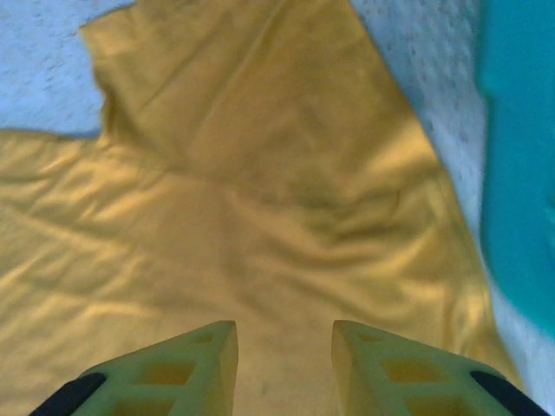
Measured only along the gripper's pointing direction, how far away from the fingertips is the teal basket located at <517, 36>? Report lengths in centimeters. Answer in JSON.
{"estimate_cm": 11.4}

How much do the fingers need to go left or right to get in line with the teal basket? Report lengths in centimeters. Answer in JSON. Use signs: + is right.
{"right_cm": 11.2}

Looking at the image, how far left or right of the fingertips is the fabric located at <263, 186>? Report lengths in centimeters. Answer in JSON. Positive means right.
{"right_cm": -1.1}

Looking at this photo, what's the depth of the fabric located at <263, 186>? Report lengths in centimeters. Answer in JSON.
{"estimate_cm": 20.1}

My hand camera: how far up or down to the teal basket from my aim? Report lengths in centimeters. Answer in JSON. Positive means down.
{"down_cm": -7.6}

